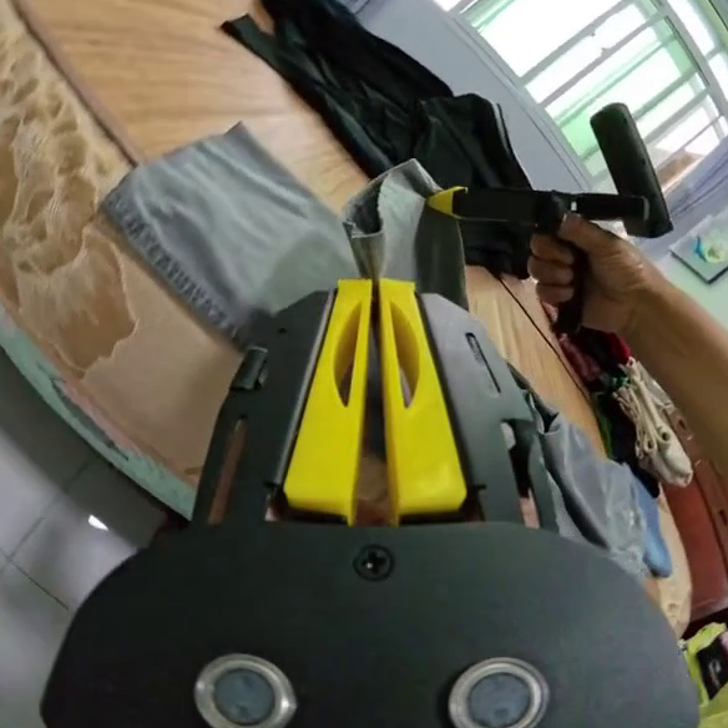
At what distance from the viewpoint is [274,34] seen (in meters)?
0.796

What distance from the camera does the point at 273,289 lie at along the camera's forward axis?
0.332 meters

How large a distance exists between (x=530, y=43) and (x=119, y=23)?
3.455 m

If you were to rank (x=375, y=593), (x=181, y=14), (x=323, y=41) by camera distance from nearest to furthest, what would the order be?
(x=375, y=593) → (x=181, y=14) → (x=323, y=41)

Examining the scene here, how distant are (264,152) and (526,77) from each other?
3269mm

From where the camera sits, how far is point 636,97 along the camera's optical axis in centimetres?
200.7

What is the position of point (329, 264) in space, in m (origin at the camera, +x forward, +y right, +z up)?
(0.422, -0.043, 0.121)

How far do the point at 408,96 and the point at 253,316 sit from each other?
1.096m

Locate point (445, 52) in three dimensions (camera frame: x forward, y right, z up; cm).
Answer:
(216.8, 70.9, 261.3)

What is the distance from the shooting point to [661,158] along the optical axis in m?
2.338

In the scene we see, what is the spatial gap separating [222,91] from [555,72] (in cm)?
333.6

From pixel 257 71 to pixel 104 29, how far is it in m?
0.391

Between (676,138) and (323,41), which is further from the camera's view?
(676,138)

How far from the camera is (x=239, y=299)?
29.9cm

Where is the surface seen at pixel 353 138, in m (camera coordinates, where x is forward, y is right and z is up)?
(0.710, -0.028, 0.521)

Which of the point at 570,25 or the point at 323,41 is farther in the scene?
the point at 570,25

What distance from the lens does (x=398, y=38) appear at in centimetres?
214.9

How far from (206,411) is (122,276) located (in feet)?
0.477

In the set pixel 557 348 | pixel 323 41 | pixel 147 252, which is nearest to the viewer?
pixel 147 252

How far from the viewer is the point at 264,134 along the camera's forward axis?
0.479 meters

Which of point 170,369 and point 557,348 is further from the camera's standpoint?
point 557,348

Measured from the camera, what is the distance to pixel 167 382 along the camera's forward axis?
0.994ft

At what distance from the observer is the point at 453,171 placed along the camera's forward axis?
0.909 m
